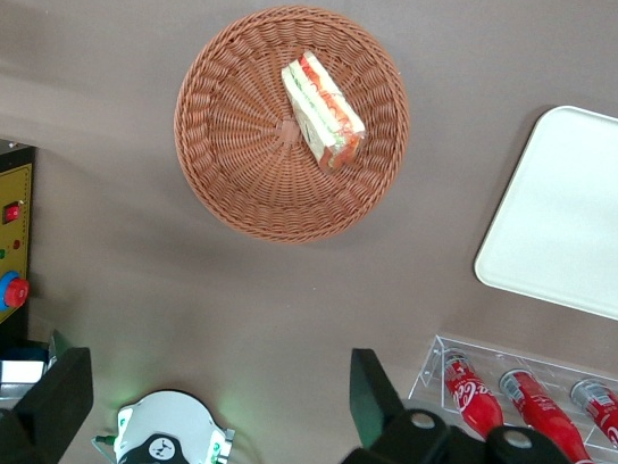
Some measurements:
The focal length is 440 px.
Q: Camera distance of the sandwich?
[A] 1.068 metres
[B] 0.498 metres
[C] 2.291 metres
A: B
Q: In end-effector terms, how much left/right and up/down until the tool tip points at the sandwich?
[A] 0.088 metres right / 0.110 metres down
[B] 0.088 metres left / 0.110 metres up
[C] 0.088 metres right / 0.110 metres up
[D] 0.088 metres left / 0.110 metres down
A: C
